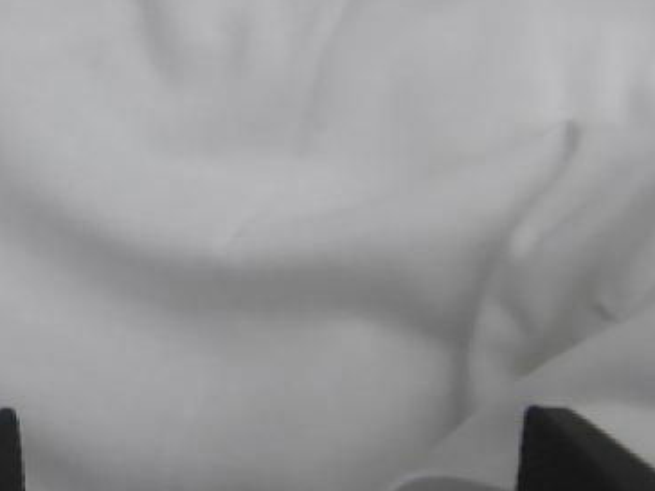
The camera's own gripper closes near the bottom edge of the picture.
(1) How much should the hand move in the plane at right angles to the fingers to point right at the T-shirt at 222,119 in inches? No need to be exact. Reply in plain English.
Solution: Translate 0 inches to the left and 1 inch up.
